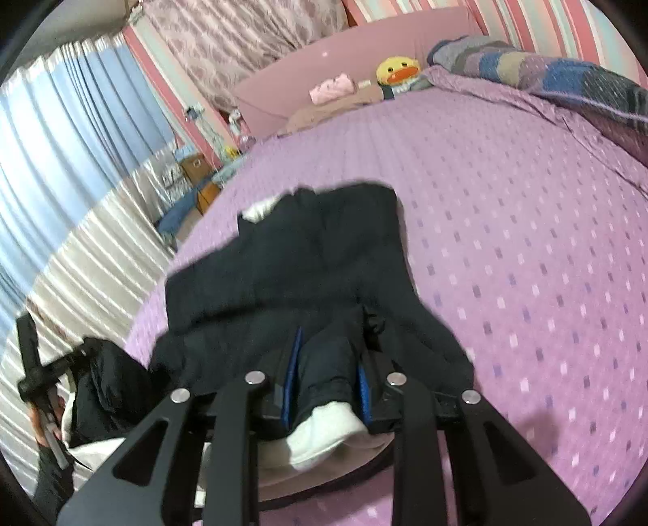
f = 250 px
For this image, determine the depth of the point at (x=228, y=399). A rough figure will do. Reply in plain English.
In camera coordinates, the point at (x=228, y=399) has a depth of 7 centimeters.
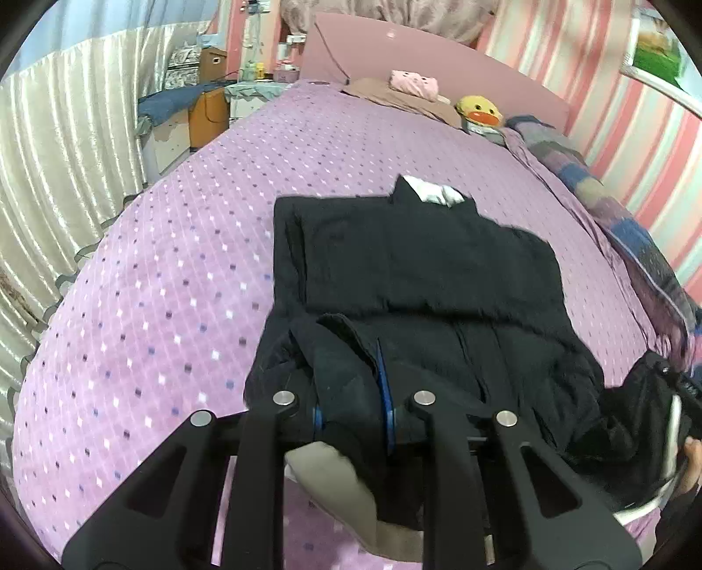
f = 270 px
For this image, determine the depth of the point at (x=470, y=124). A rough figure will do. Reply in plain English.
In camera coordinates, the point at (x=470, y=124) has a depth of 124 centimeters.
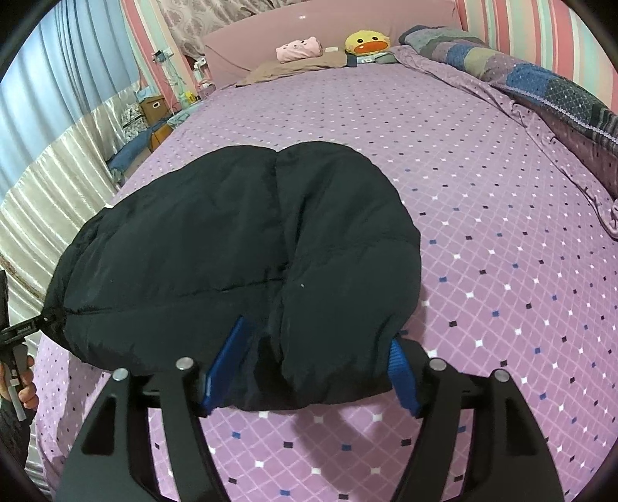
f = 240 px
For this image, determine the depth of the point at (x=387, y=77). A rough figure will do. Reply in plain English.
In camera coordinates, the point at (x=387, y=77) has a depth of 71 centimeters.
